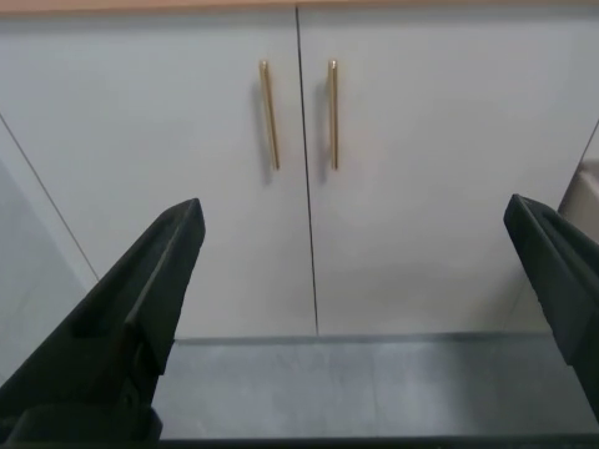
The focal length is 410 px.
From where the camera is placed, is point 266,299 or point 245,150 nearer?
point 245,150

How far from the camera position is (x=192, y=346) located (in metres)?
1.006

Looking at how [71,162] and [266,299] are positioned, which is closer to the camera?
[71,162]

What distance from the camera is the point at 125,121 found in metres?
0.539

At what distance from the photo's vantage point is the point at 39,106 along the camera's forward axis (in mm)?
528

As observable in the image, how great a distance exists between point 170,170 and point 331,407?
0.608 metres

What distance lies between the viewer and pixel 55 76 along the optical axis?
19.72 inches

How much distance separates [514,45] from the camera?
459 mm

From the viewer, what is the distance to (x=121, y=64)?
1.604ft

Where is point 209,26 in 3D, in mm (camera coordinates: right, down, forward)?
(-98, -216, 457)

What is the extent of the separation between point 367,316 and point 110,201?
0.519m

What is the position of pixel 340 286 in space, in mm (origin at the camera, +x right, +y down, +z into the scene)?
(77, 117, 771)

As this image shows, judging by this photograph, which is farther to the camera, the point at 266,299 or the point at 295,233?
the point at 266,299

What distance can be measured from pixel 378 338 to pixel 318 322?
20.3cm

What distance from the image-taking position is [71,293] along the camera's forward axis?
731 millimetres

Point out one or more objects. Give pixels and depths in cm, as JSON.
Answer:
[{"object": "cabinet doors", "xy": [428, 187], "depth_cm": 60.5}]

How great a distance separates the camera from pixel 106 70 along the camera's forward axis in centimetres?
49.4

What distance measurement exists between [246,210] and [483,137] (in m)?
0.358
